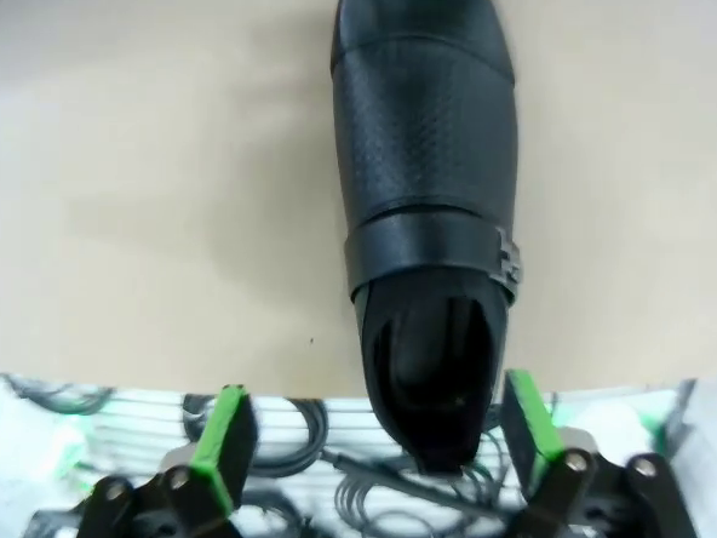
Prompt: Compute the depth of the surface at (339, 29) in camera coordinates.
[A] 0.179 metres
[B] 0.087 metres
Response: A

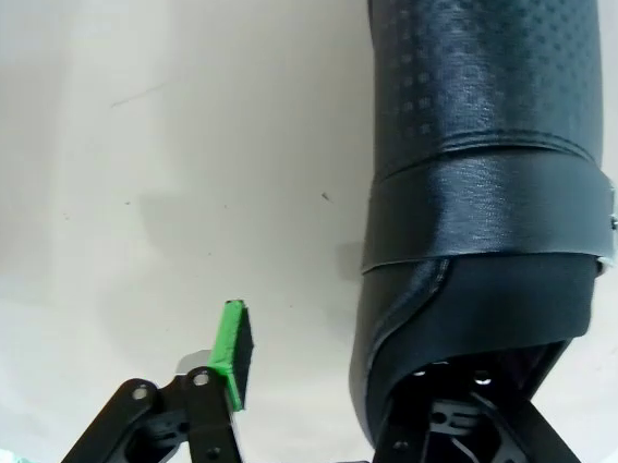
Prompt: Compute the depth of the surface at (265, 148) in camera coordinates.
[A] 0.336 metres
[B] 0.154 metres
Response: B

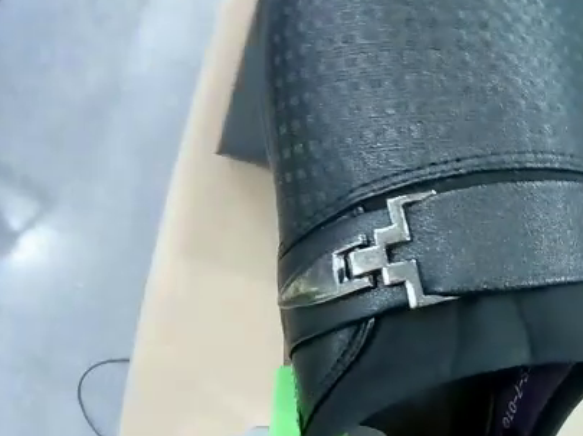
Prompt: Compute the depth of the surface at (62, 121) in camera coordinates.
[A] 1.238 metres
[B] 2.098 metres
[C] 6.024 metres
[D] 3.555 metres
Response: A

